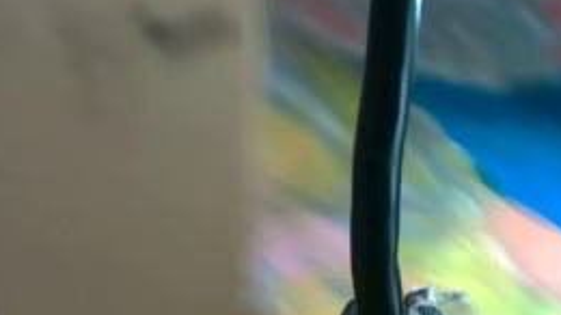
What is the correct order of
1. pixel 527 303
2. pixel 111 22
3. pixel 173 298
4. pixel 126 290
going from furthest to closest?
pixel 527 303 > pixel 173 298 > pixel 126 290 > pixel 111 22

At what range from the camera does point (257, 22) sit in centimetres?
56.4

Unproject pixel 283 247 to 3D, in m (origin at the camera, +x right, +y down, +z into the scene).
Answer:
(0.011, 0.146, 1.201)

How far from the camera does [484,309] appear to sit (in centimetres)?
113.1

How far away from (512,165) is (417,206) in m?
0.221

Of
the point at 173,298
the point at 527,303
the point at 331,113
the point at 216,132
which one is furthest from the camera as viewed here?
the point at 331,113

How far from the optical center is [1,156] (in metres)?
0.519

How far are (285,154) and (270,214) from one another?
0.140m

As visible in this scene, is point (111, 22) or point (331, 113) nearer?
point (111, 22)

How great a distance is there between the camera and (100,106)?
0.535 m

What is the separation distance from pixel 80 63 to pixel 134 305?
29.9 centimetres

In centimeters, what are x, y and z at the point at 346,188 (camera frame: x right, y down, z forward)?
(12.2, 5.5, 128.0)

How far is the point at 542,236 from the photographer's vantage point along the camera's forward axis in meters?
1.217

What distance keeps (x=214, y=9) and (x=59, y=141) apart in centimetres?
14.5

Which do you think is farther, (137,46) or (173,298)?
(173,298)

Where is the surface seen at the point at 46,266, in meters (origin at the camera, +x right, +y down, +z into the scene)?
(-0.185, 0.086, 0.620)

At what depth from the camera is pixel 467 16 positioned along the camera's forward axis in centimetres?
162.7

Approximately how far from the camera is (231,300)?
817 mm

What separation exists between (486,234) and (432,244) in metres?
0.103

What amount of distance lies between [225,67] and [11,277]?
23.5 centimetres

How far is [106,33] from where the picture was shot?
49.6cm

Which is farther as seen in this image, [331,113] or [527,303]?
[331,113]

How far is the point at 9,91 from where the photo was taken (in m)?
0.488
